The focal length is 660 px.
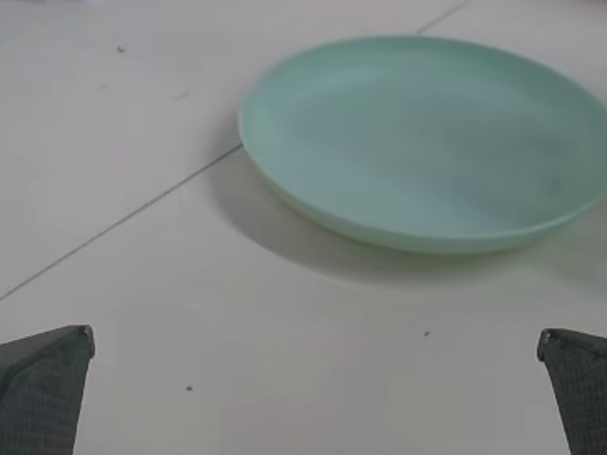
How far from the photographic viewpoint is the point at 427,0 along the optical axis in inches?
20.94

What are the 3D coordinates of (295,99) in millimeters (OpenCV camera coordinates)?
(-4, -73, 389)

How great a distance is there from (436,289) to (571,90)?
0.535 ft

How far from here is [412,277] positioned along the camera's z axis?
285 mm

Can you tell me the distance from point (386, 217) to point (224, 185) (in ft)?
0.277

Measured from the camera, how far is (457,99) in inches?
15.73

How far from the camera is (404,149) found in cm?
35.8

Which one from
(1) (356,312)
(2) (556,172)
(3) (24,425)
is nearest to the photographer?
(3) (24,425)

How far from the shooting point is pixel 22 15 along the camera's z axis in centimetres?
51.6

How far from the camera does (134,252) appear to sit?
29.7 cm

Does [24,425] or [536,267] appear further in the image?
[536,267]

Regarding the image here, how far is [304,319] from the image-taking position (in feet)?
0.870

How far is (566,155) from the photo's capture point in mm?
350

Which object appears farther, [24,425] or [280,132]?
[280,132]

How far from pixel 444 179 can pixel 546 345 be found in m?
0.240

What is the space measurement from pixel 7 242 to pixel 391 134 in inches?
8.07

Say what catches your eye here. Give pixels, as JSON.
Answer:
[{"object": "plate", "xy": [434, 139]}]

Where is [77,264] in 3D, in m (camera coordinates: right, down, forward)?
(-0.101, 0.016, 0.291)
